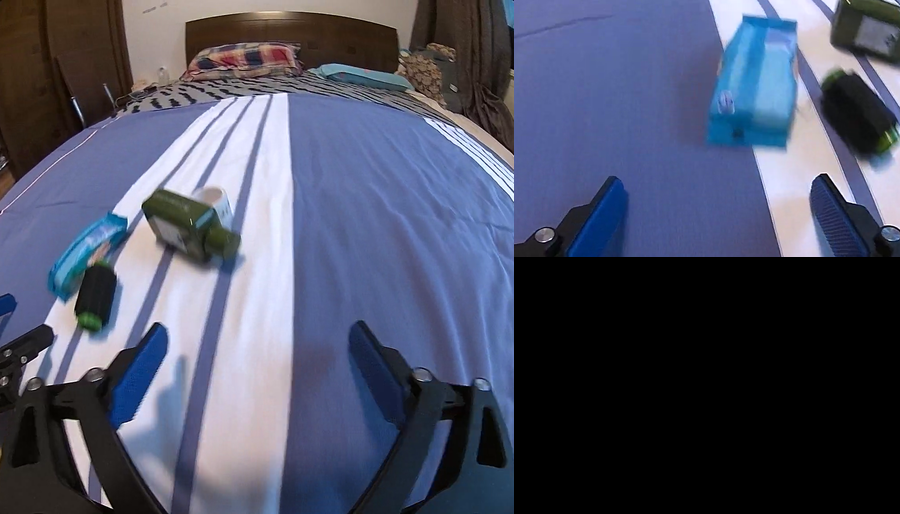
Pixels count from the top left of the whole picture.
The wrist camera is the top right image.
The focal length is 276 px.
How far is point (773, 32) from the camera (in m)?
0.168
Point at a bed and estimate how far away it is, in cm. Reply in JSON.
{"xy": [550, 85], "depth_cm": 16.6}
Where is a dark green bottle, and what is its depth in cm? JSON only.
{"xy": [875, 27], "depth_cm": 16.5}
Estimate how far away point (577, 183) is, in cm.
12.1
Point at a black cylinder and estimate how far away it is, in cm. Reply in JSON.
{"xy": [858, 114], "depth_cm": 12.6}
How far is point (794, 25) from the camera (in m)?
0.176
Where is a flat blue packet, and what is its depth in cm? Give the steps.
Location: (756, 83)
Edge pixels: (716, 78), (796, 83)
Size in pixels = sqrt((796 - 716)**2 + (83 - 78)**2) = 80 px
Physical size ~ 4.2 cm
Depth = focal length * physical size / size in pixels = 276 * 4.2 / 80 = 14.5 cm
